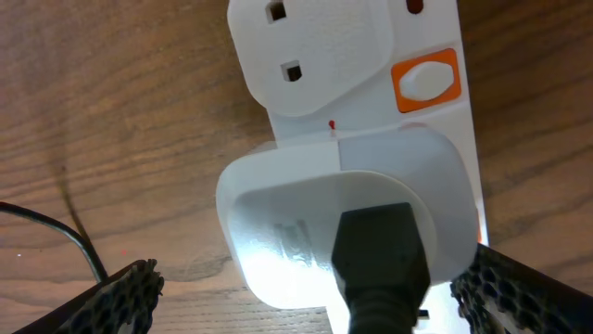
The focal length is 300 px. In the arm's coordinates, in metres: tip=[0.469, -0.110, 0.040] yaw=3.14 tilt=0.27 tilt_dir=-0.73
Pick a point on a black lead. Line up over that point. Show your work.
Black lead: at (375, 255)
Going straight down, the gripper lands at: (293, 276)
Gap right in the image: about 0.022 m
Gap up in the image: about 0.029 m
Image right, in the arm's axes = (cos(yaw), sin(yaw)) = (cos(3.14), sin(3.14)) = (-1.000, 0.002)
Image up, in the arm's axes = (-sin(yaw), cos(yaw)) = (-0.002, -1.000)
Move = gap right * image right + gap up * image up = 0.022 * (-1.000, 0.002) + 0.029 * (-0.002, -1.000) = (-0.022, -0.029) m
Target = tip + move = (0.469, -0.110) + (-0.022, -0.029) = (0.447, -0.139) m
Length of the move = sqrt((-0.022)^2 + (-0.029)^2) = 0.036 m
Lined up to begin with (within 0.02 m)? 0.036 >= 0.02, so no
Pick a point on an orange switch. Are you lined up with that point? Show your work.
Orange switch: at (426, 79)
Going straight down, the gripper lands at: (293, 276)
Gap right in the image: about 0.038 m
Gap up in the image: about 0.060 m
Image right, in the arm's axes = (cos(yaw), sin(yaw)) = (cos(3.14), sin(3.14)) = (-1.000, 0.002)
Image up, in the arm's axes = (-sin(yaw), cos(yaw)) = (-0.002, -1.000)
Move = gap right * image right + gap up * image up = 0.038 * (-1.000, 0.002) + 0.060 * (-0.002, -1.000) = (-0.038, -0.060) m
Target = tip + move = (0.469, -0.110) + (-0.038, -0.060) = (0.431, -0.170) m
Length of the move = sqrt((-0.038)^2 + (-0.060)^2) = 0.071 m
Lined up (within 0.02 m)? 0.071 >= 0.02, so no
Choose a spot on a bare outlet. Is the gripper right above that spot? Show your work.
Bare outlet: at (306, 56)
Going straight down, the gripper lands at: (293, 276)
Gap right in the image: about 0.001 m
Gap up in the image: about 0.067 m
Image right, in the arm's axes = (cos(yaw), sin(yaw)) = (cos(3.14), sin(3.14)) = (-1.000, 0.002)
Image up, in the arm's axes = (-sin(yaw), cos(yaw)) = (-0.002, -1.000)
Move = gap right * image right + gap up * image up = 0.001 * (-1.000, 0.002) + 0.067 * (-0.002, -1.000) = (-0.001, -0.067) m
Target = tip + move = (0.469, -0.110) + (-0.001, -0.067) = (0.468, -0.177) m
Length of the move = sqrt((-0.001)^2 + (-0.067)^2) = 0.067 m
Lined up (within 0.02 m)? 0.067 >= 0.02, so no
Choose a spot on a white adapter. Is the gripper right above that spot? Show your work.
White adapter: at (306, 223)
Going straight down, the gripper lands at: (293, 276)
Gap right in the image: about 0.006 m
Gap up in the image: about 0.025 m
Image right, in the arm's axes = (cos(yaw), sin(yaw)) = (cos(3.14), sin(3.14)) = (-1.000, 0.002)
Image up, in the arm's axes = (-sin(yaw), cos(yaw)) = (-0.002, -1.000)
Move = gap right * image right + gap up * image up = 0.006 * (-1.000, 0.002) + 0.025 * (-0.002, -1.000) = (-0.006, -0.025) m
Target = tip + move = (0.469, -0.110) + (-0.006, -0.025) = (0.463, -0.135) m
Length of the move = sqrt((-0.006)^2 + (-0.025)^2) = 0.026 m
Lined up (within 0.02 m)? 0.026 >= 0.02, so no
